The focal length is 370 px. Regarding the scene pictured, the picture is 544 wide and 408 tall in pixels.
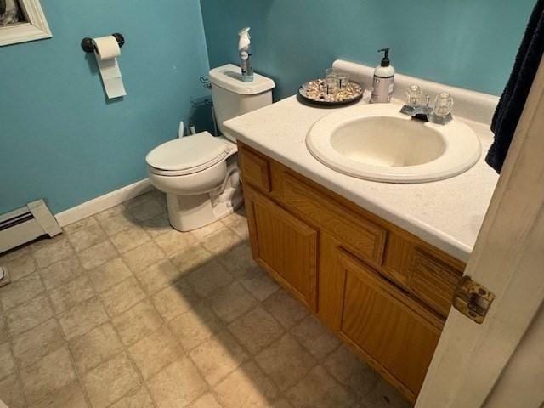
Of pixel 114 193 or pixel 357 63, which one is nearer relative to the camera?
pixel 357 63

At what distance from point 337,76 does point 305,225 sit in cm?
65

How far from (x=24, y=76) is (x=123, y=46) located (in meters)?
0.51

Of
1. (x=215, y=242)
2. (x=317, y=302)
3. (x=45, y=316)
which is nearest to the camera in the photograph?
(x=317, y=302)

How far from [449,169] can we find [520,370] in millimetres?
557

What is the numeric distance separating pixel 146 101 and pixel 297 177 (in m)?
1.47

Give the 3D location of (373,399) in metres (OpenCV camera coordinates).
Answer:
(0.36, 0.68, 1.29)

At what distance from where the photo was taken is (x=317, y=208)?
110 centimetres

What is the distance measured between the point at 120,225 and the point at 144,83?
0.84 meters

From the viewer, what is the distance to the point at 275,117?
1.30 m

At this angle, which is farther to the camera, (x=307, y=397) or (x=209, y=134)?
(x=209, y=134)

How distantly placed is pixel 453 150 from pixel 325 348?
896mm

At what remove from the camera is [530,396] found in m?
0.48

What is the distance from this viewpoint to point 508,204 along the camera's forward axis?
0.41 m

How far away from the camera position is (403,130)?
1.21 metres

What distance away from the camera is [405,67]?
1.30 m

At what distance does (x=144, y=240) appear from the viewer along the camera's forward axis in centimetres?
205

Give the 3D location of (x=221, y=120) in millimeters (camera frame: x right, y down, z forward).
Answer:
(-287, -475, 2092)

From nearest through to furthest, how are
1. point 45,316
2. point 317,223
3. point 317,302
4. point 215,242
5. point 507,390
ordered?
1. point 507,390
2. point 317,223
3. point 317,302
4. point 45,316
5. point 215,242

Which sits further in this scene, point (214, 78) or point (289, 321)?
point (214, 78)

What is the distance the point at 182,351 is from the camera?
1.48m

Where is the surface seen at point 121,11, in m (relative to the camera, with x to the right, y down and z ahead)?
(-0.79, -1.01, 1.93)

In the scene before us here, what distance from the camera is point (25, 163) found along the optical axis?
76.0 inches
